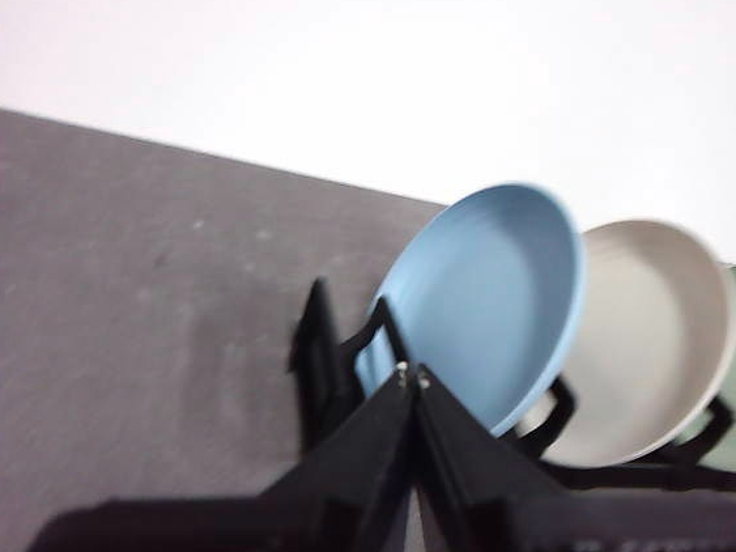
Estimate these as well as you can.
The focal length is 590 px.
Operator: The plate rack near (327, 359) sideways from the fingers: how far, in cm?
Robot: The side-to-side move that centers the gripper on the plate rack near (327, 359) is 5.2 cm left.
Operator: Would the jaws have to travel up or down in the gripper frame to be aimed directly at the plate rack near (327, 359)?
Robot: In the tool frame, pointing straight at the plate rack near (327, 359) requires the gripper to move down.
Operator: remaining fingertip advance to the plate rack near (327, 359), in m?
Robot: Only counting the approach direction, the plate rack near (327, 359) is forward of the fingertip plane by 0.204 m.
